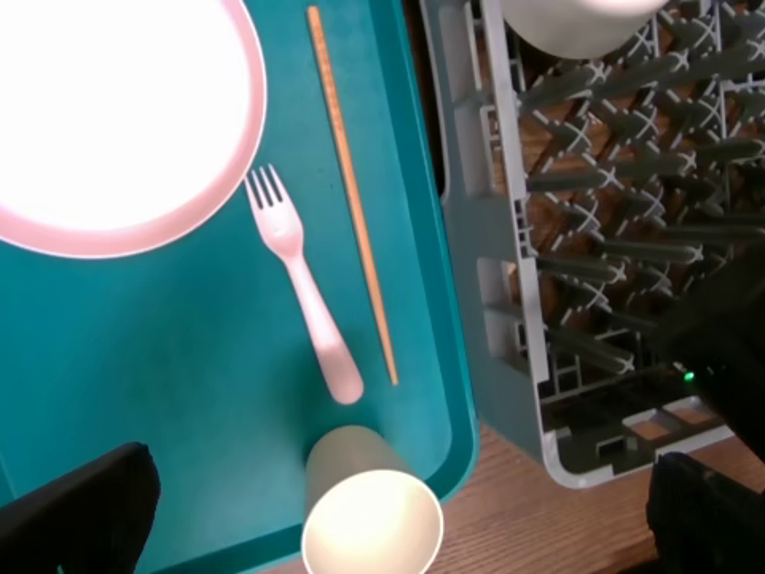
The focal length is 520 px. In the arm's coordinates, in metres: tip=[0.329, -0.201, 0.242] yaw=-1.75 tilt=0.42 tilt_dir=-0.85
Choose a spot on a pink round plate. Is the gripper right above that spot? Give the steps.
Pink round plate: at (78, 104)
Spot straight below the gripper: (300, 292)
Error right in the picture: about -0.117 m
Error up in the picture: about 0.107 m
Picture right, in the arm's axes = (cos(yaw), sin(yaw)) = (cos(-1.75), sin(-1.75)) = (-0.178, -0.984)
Picture up, in the arm's axes = (-sin(yaw), cos(yaw)) = (0.984, -0.178)
Move = error right * picture right + error up * picture up = -0.117 * (-0.178, -0.984) + 0.107 * (0.984, -0.178) = (0.126, 0.096) m
New position = tip + move = (0.329, -0.201) + (0.126, 0.096) = (0.455, -0.105) m
Distance to move = sqrt(0.126^2 + 0.096^2) = 0.158 m
Lined up (within 0.02 m)? 0.158 >= 0.02, so no
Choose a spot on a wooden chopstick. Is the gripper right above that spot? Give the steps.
Wooden chopstick: at (337, 112)
Spot straight below the gripper: (300, 292)
Error right in the picture: about 0.024 m
Error up in the picture: about 0.110 m
Picture right, in the arm's axes = (cos(yaw), sin(yaw)) = (cos(-1.75), sin(-1.75)) = (-0.178, -0.984)
Picture up, in the arm's axes = (-sin(yaw), cos(yaw)) = (0.984, -0.178)
Move = error right * picture right + error up * picture up = 0.024 * (-0.178, -0.984) + 0.110 * (0.984, -0.178) = (0.104, -0.043) m
New position = tip + move = (0.329, -0.201) + (0.104, -0.043) = (0.433, -0.244) m
Distance to move = sqrt(0.104^2 + (-0.043)^2) = 0.113 m
Lined up (within 0.02 m)? 0.113 >= 0.02, so no
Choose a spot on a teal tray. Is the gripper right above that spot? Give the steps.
Teal tray: at (78, 357)
Spot straight below the gripper: (300, 292)
Error right in the picture: about -0.129 m
Error up in the picture: about -0.036 m
Picture right, in the arm's axes = (cos(yaw), sin(yaw)) = (cos(-1.75), sin(-1.75)) = (-0.178, -0.984)
Picture up, in the arm's axes = (-sin(yaw), cos(yaw)) = (0.984, -0.178)
Move = error right * picture right + error up * picture up = -0.129 * (-0.178, -0.984) + (-0.036) * (0.984, -0.178) = (-0.012, 0.133) m
New position = tip + move = (0.329, -0.201) + (-0.012, 0.133) = (0.317, -0.068) m
Distance to move = sqrt((-0.012)^2 + 0.133^2) = 0.134 m
Lined up (within 0.02 m)? 0.134 >= 0.02, so no
